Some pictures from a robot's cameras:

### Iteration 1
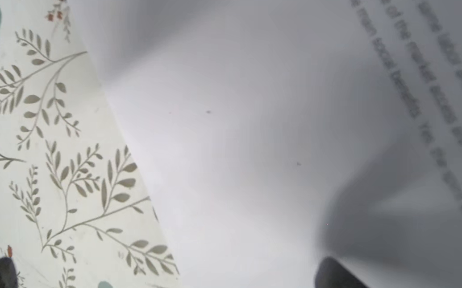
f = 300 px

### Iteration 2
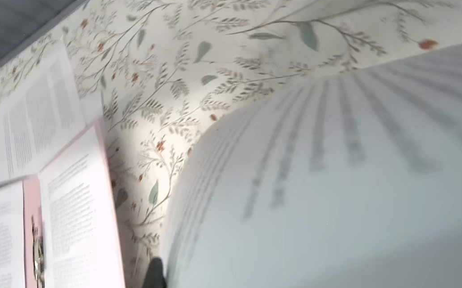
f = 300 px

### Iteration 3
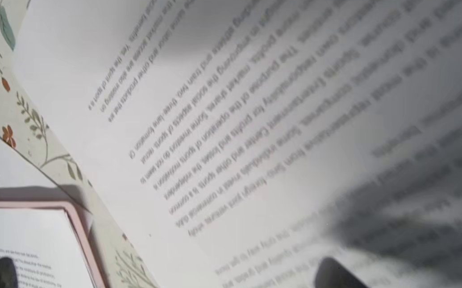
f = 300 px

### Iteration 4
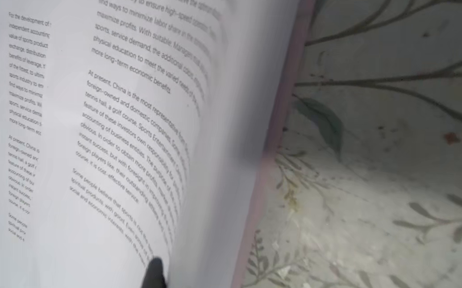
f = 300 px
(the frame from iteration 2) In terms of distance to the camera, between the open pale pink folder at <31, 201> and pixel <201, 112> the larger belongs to the open pale pink folder at <31, 201>.
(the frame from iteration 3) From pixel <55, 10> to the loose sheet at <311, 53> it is 12.4 cm.
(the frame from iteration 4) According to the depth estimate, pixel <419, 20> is 11.3 cm from the camera.
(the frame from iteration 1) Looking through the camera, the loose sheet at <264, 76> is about 10.8 cm away.
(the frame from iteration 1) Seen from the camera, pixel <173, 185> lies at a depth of 13.1 cm.
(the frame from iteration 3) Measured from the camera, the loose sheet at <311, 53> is 9.9 cm away.
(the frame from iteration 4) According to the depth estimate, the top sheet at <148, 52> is 14.3 cm from the camera.
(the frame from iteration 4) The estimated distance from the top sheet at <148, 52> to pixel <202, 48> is 3.0 cm.
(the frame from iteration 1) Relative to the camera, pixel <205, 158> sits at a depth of 12.3 cm.
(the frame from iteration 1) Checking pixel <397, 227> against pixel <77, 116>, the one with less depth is pixel <397, 227>.
